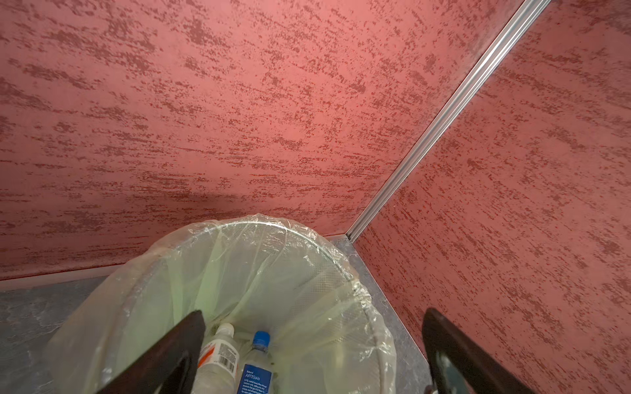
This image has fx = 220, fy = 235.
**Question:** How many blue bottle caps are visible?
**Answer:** There is one blue bottle cap visible.

**Question:** Could you estimate how far point x=496, y=213 is from the camera?
**Answer:** It's roughly 22.1 inches from the lens.

**Question:** What's the depth of the bin near x=254, y=366 in this frame?
**Answer:** Its depth is about 14.5 inches.

**Question:** what is distance of point x=440, y=264 to the camera
**Answer:** 26.1 inches from the camera.

**Question:** In terms of depth, which comes first from the camera: point x=238, y=274 or point x=122, y=361?
**Answer:** Closer: point x=122, y=361

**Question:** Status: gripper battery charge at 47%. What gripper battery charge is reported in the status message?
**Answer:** 47%

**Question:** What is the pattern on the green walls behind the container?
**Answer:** The walls are reddish-pink, with a mottled pattern.

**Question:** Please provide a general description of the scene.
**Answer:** A large round container lined with a translucent plastic bag stands on a grey surface in a corner, with some bottles inside it. The surrounding walls are reddish-pink with a mottled texture, and a metallic strip runs along the corner where they meet. Dark gripper fingers are visible at the lower edge of the image.

